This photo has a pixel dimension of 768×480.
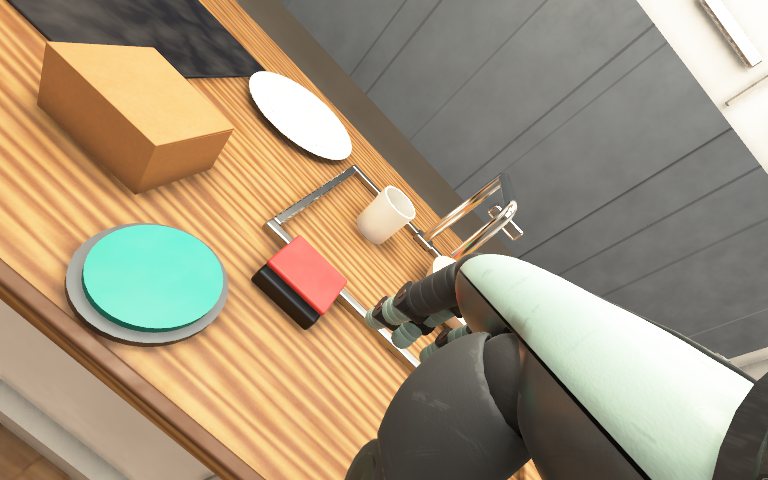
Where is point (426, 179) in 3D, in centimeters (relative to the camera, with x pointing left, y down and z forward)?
(-20.2, -28.7, 155.1)

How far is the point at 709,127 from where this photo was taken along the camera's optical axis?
90.7 centimetres

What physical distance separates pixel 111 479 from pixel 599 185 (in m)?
1.566

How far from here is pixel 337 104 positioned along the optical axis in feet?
4.985

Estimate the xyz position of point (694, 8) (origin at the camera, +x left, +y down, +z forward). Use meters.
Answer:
(-0.807, -0.602, 0.850)

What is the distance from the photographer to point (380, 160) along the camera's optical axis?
3.061 feet

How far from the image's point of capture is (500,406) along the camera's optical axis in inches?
2.65

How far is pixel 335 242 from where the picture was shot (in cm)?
58.4

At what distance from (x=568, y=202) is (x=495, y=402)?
1204 millimetres

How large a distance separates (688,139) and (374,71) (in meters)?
0.957

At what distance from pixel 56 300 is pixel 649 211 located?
4.484ft

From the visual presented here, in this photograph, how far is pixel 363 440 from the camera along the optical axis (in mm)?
401

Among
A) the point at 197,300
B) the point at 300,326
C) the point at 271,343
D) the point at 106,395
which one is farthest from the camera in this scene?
the point at 106,395

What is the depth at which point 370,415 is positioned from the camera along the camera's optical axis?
0.428 meters

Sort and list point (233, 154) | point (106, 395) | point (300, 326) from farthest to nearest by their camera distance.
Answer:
point (106, 395)
point (233, 154)
point (300, 326)

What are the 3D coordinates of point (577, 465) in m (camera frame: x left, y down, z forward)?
(-0.028, 0.033, 0.048)

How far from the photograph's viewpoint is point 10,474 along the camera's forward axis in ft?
2.460

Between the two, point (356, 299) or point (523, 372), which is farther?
point (356, 299)

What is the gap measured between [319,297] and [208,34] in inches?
24.83

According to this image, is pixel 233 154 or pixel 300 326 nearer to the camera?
pixel 300 326

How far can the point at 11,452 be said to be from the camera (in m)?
0.768

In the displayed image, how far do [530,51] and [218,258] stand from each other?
1.012 m
